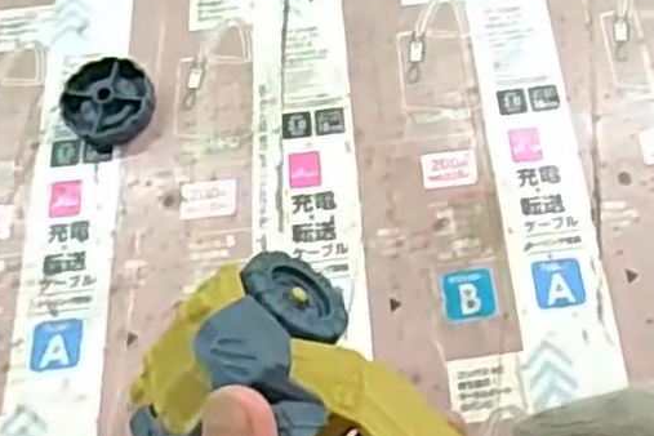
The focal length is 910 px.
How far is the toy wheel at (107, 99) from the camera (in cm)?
40.0
